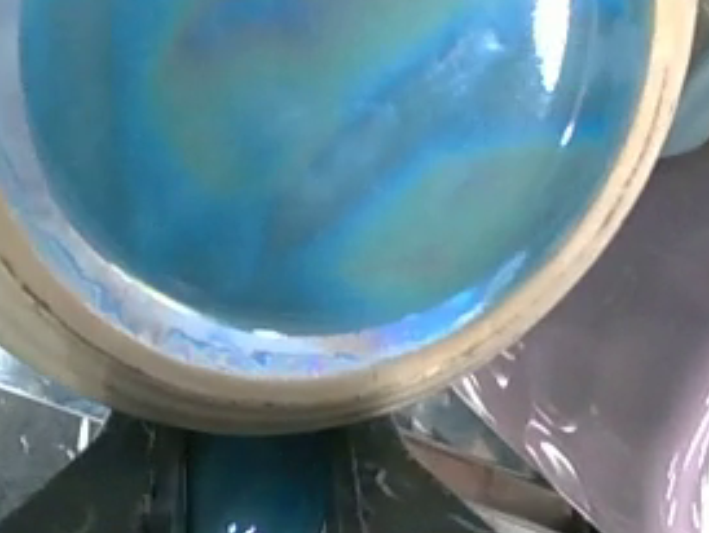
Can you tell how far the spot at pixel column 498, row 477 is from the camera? 26.9cm
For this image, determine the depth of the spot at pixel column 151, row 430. 10.9cm
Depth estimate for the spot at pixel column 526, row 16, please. 9.5cm
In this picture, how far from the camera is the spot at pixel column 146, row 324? 9.5cm
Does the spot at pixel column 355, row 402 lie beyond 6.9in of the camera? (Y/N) N
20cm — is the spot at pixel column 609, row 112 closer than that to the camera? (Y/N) Y
